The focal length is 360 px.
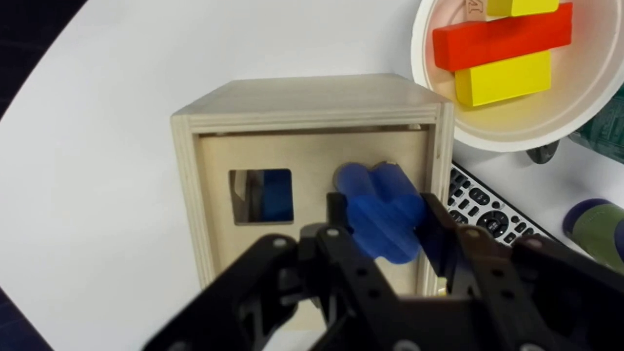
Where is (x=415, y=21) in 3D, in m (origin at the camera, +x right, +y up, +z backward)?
(0.066, 0.101, -0.233)

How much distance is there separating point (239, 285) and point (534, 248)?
0.093m

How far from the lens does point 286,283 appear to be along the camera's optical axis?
0.116 meters

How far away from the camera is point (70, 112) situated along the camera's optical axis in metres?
0.314

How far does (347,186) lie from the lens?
171 millimetres

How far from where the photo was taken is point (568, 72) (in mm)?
272

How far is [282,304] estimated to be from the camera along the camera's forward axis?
0.119 m

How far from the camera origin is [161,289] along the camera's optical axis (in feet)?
1.258

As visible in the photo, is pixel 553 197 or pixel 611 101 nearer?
pixel 611 101

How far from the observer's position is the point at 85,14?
0.285 meters

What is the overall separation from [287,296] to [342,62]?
0.746 ft

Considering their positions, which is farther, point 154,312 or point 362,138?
point 154,312

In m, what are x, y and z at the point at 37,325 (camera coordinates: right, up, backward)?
(-0.310, -0.166, -0.400)

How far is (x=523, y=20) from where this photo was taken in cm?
25.1

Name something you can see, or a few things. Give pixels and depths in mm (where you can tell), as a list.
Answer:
- remote (492, 222)
- blue block (384, 234): 157 mm

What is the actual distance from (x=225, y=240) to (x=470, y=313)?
5.87 inches

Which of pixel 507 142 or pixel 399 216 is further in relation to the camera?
pixel 507 142

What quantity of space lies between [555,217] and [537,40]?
184 mm
